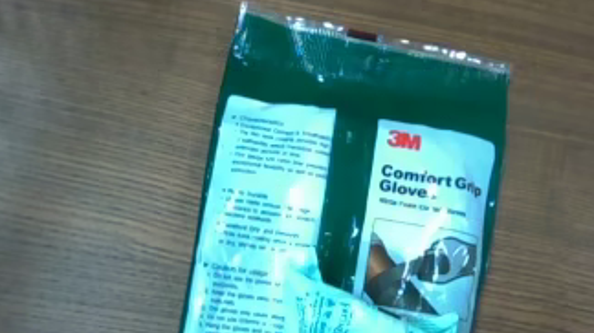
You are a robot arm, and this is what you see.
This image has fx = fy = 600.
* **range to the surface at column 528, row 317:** 28 cm
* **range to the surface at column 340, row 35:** 29 cm
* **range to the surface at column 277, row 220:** 26 cm
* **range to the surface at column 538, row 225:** 29 cm
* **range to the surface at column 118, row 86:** 28 cm
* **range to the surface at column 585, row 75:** 30 cm
